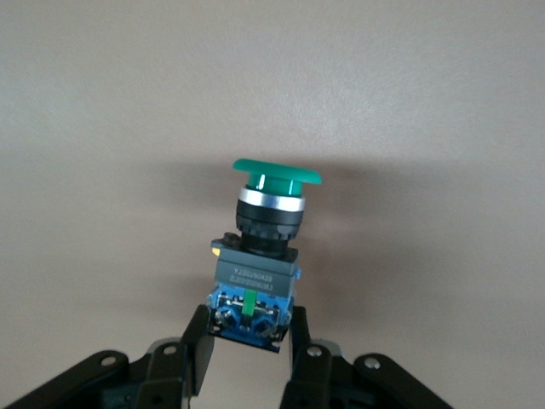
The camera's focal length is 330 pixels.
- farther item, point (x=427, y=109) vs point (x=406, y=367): Point (x=406, y=367)
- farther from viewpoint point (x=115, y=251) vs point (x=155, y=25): Point (x=115, y=251)
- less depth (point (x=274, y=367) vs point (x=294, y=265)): Point (x=294, y=265)
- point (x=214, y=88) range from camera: 19.4 centimeters
